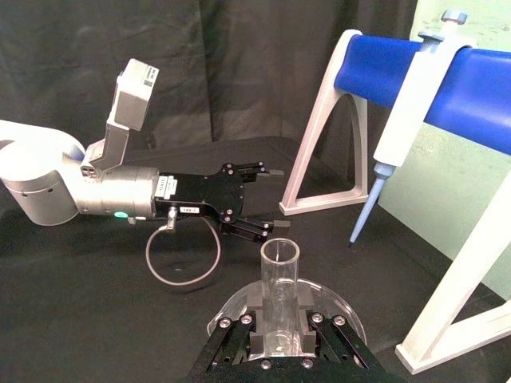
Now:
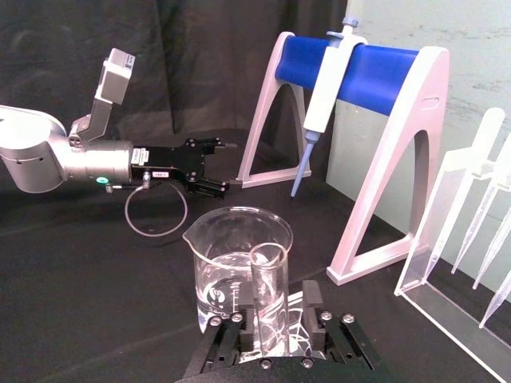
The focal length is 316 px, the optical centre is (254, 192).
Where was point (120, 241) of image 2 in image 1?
[141, 282]
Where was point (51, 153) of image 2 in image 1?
[62, 183]
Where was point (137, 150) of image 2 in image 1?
[163, 178]
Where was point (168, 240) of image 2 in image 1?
[195, 287]
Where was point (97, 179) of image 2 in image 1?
[115, 214]
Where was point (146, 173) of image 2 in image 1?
[172, 209]
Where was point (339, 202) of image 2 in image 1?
[404, 239]
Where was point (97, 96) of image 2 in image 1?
[110, 122]
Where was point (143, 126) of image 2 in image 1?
[180, 133]
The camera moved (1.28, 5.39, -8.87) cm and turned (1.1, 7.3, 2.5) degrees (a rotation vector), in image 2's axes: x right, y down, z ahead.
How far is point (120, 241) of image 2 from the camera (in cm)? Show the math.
Same point in image 1: (141, 282)
Lens distortion: small
Without the rotation = (141, 282) rotated by (-1.1, -7.3, -2.5) degrees = (97, 300)
Shift in y = 300 − 241 = 59 px
Pixels from centre = 300 − 192 = 108 px
Depth = (focal length × move down − pixels from centre × move ahead) / shift = (316 × 5.39 − 108 × (-8.87)) / 59 = (1703.24 − (-957.96)) / 59 = 2661.2 / 59 = 45.1 cm
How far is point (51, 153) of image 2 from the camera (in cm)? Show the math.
Same point in image 1: (62, 183)
Lens distortion: small
Without the rotation = (62, 183) rotated by (-1.1, -7.3, -2.5) degrees = (2, 199)
Shift in x = 2 − 51 = -49 px
Pixels from centre = 2 − 254 = -252 px
Depth = (focal length × move right − pixels from centre × move ahead) / shift = (316 × 1.28 − (-252) × (-8.87)) / (-49) = (404.48 − 2235.24) / (-49) = -1830.76 / (-49) = 37.4 cm
